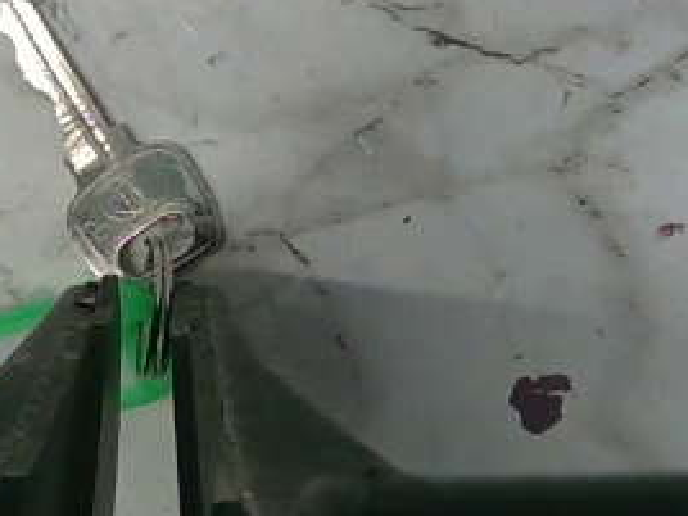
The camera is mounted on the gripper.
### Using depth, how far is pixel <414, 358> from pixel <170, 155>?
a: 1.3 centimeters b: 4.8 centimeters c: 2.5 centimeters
b

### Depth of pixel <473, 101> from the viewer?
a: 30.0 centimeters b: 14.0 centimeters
b

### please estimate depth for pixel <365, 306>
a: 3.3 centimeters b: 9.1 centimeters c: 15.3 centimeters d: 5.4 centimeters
c

